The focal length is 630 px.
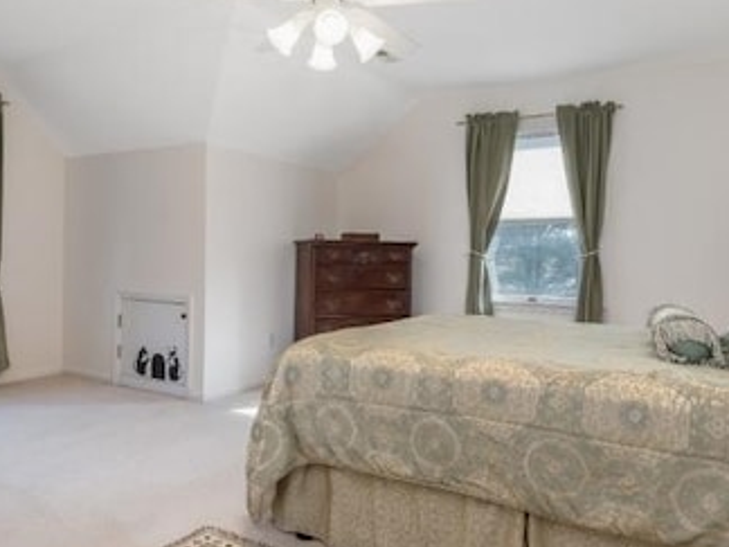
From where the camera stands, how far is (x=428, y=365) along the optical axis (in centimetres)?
214

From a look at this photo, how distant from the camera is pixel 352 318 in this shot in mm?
5284

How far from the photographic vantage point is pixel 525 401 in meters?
1.93

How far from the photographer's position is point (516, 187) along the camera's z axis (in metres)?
5.36

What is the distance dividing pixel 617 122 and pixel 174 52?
3294 millimetres

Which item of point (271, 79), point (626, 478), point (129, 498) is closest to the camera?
point (626, 478)

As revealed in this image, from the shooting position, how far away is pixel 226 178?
16.2 ft

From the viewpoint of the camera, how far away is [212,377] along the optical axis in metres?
4.78

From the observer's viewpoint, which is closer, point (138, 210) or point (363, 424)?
point (363, 424)

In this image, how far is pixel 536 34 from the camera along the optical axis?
415cm

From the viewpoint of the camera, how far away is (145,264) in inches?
198

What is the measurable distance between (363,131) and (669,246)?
2.66 meters

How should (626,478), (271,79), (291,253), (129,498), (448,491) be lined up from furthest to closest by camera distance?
(291,253)
(271,79)
(129,498)
(448,491)
(626,478)

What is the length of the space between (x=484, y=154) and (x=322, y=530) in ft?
12.1

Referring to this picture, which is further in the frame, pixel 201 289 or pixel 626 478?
pixel 201 289

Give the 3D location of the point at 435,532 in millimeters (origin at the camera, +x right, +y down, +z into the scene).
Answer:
(235, 882, 2126)

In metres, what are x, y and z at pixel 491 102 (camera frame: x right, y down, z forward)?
(1.05, -1.43, 5.33)

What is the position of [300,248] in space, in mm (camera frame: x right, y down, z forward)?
(-565, -208, 5346)

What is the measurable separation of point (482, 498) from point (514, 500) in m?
0.11

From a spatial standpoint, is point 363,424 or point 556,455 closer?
point 556,455

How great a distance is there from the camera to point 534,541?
194 centimetres

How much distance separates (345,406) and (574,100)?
12.3ft

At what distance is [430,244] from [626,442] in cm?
396
